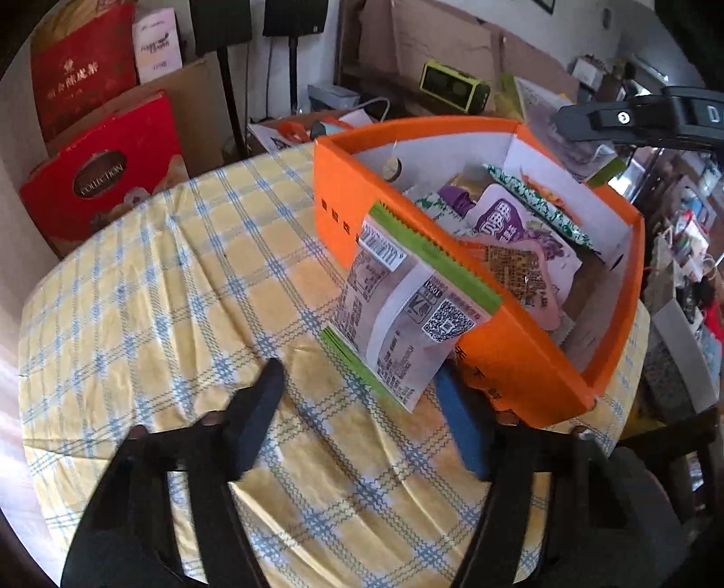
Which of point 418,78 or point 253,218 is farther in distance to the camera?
point 418,78

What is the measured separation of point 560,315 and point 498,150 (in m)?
0.203

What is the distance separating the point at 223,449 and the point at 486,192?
0.226 metres

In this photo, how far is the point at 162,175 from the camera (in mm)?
388

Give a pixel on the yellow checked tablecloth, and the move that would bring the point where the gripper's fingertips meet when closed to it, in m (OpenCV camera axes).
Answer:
(159, 290), offset (-0.138, -0.036, 0.026)

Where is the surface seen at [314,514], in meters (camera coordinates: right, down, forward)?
(-0.021, 0.102, 0.097)

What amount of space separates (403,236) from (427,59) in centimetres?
89.1

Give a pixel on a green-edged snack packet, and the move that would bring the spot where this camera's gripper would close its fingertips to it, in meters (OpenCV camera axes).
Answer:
(403,312), offset (0.016, -0.027, -0.029)

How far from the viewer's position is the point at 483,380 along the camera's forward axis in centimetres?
10.5

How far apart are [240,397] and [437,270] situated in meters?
0.079

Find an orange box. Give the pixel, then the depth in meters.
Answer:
(512,358), 0.085 meters

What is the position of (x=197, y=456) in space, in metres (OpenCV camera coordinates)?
(-0.041, 0.042, 0.053)

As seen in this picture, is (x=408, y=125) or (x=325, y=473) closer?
(x=325, y=473)

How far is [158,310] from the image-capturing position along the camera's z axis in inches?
5.84

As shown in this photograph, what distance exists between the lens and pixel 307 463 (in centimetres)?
11.1

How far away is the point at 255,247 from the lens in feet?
0.608

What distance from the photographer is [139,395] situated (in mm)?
117

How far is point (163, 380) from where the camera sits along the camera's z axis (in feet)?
0.409

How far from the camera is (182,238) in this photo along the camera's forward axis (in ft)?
0.601

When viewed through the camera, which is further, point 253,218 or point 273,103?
point 273,103
